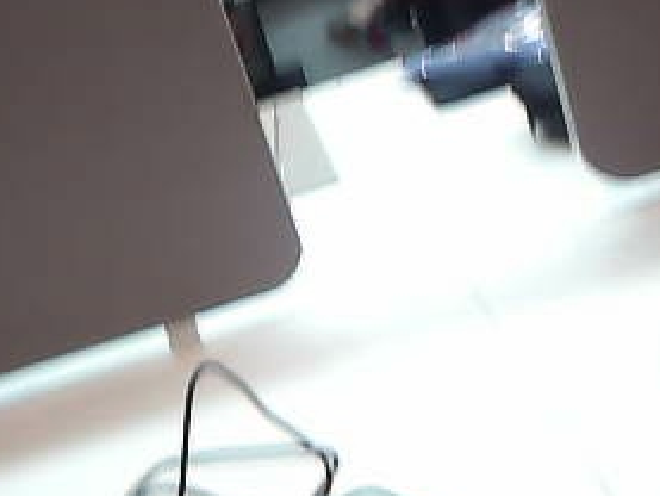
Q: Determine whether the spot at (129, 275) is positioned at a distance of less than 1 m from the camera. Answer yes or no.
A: yes
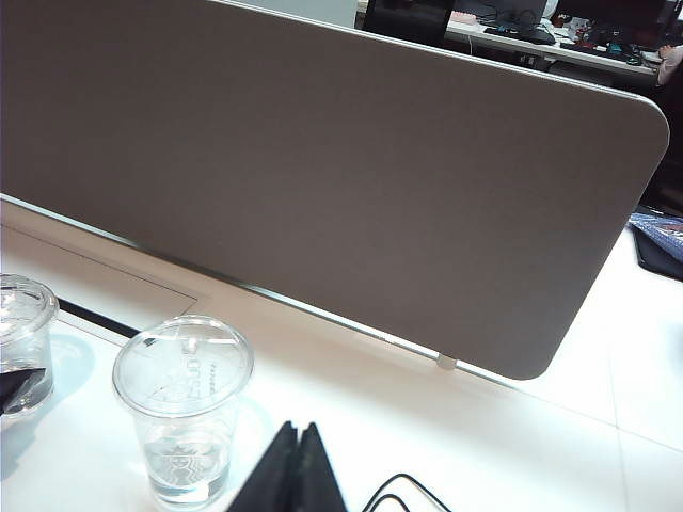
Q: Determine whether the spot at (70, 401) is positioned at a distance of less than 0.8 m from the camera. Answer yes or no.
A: yes
